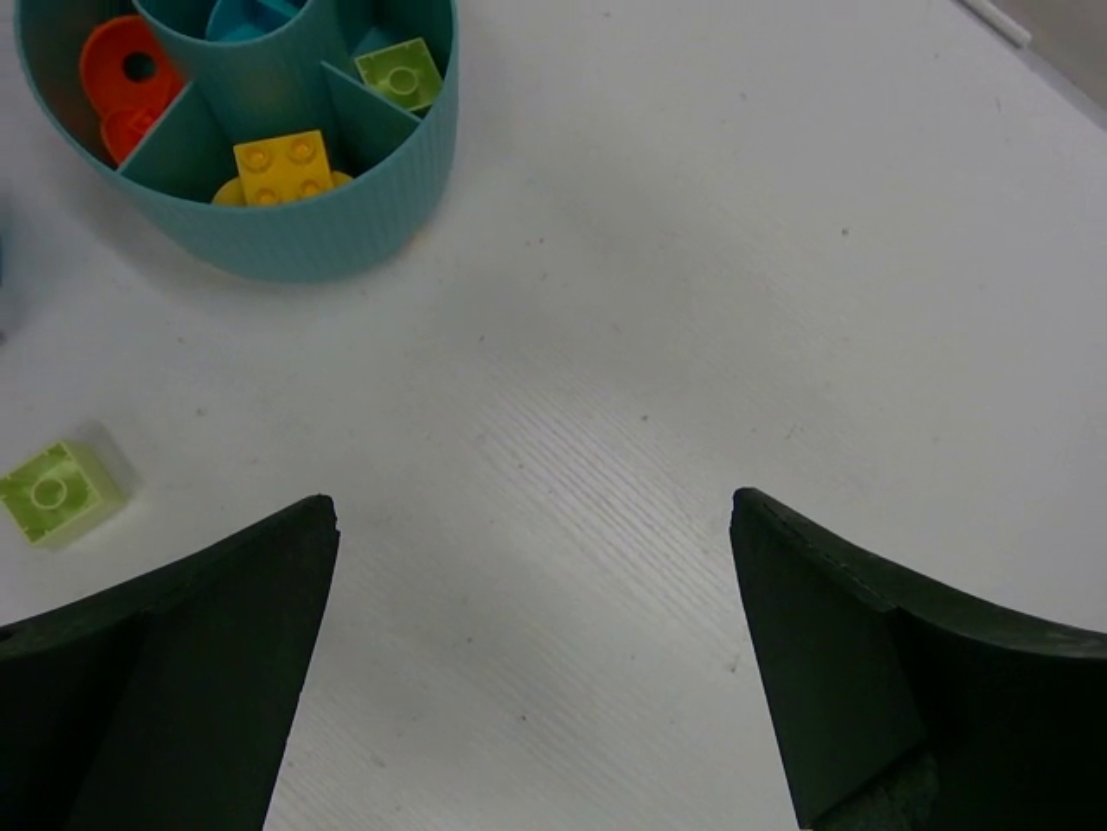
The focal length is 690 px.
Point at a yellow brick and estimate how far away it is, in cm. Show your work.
Position in the image: (286, 168)
Opposite edges: (241, 177), (326, 160)
Span in pixels = √((326 − 241)² + (177 − 160)²) = 87 px
True span ≈ 3.1 cm
Depth = focal length × true span / span in pixels = 690 × 3.1 / 87 = 24.6 cm
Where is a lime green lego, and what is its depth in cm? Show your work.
Position in the image: (59, 494)
Opposite edges: (35, 459), (84, 532)
Span in pixels = √((84 − 35)² + (532 − 459)²) = 88 px
True span ≈ 3.5 cm
Depth = focal length × true span / span in pixels = 690 × 3.5 / 88 = 27.4 cm
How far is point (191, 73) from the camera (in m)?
0.226
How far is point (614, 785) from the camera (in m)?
0.301
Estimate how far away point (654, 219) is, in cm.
35.2
